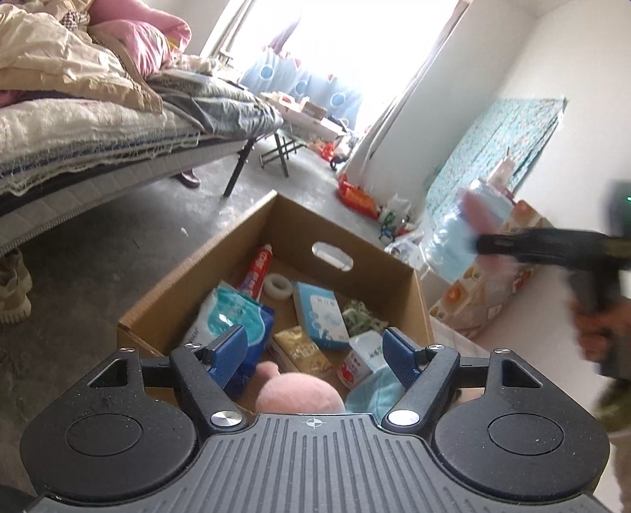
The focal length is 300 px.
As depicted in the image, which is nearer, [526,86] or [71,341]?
[71,341]

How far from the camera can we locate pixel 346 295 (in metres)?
0.544

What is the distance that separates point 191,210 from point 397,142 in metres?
1.884

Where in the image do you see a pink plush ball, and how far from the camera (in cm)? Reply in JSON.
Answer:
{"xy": [299, 396], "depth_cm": 24.1}

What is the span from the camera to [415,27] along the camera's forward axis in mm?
2616

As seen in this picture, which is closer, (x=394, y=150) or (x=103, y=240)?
(x=103, y=240)

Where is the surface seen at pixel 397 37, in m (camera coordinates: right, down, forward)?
(0.954, -2.575, 2.747)

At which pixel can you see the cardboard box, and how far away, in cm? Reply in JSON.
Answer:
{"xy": [419, 302], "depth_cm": 41.6}

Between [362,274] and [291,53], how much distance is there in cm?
361.6

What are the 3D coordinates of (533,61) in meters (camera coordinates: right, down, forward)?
(1.621, -1.459, 1.422)

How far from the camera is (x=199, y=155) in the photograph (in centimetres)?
98.5

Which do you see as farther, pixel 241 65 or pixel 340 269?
pixel 241 65

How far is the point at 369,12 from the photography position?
2.639 metres

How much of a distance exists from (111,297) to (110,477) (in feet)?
2.815

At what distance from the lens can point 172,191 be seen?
1277 millimetres

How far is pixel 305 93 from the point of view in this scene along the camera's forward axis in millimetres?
3460

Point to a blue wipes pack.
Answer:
(231,318)

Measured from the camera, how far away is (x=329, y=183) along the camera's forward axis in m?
2.642

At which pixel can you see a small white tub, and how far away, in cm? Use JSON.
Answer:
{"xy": [361, 356], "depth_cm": 33.9}

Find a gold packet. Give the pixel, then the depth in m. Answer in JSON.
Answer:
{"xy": [303, 352], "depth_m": 0.344}

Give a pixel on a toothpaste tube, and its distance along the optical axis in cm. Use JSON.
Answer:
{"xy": [257, 270], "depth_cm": 44.9}

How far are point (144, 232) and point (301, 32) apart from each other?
3261 millimetres

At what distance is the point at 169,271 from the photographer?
2.960 feet
